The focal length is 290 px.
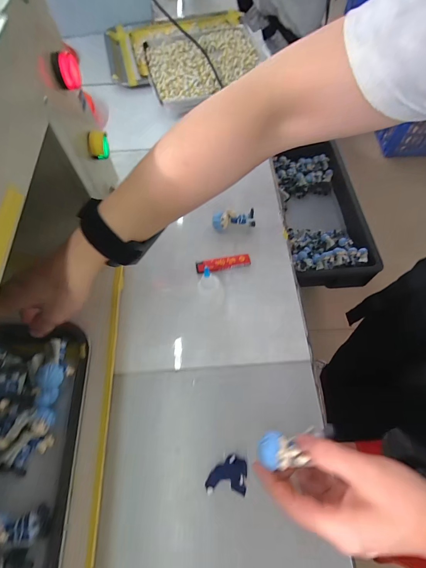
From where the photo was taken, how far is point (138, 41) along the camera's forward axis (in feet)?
2.202

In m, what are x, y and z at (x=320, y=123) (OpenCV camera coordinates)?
(0.088, -0.132, 0.240)

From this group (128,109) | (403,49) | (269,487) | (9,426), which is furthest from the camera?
(128,109)

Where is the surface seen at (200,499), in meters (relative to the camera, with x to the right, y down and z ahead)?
(-0.014, 0.227, 0.309)

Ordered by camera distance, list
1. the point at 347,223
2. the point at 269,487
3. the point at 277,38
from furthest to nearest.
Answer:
the point at 347,223, the point at 277,38, the point at 269,487

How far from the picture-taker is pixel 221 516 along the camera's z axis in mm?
303

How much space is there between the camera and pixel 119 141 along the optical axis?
0.580m

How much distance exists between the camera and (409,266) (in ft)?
5.248

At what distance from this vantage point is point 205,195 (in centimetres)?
26.9

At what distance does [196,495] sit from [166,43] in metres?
0.829

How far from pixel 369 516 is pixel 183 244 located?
0.357 metres

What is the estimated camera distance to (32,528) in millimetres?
275

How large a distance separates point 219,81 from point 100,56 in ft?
1.052

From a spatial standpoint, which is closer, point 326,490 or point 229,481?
point 326,490

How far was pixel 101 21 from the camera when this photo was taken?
2.387 feet

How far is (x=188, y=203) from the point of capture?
265 millimetres

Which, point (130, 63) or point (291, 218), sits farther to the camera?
point (291, 218)

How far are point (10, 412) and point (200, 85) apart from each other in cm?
61.6

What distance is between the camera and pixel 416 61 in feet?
0.600

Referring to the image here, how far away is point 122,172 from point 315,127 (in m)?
0.387

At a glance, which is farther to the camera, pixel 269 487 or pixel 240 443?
pixel 240 443

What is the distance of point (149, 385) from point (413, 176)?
1.638m

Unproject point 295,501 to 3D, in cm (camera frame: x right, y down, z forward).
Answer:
(6.1, 16.0, 21.5)
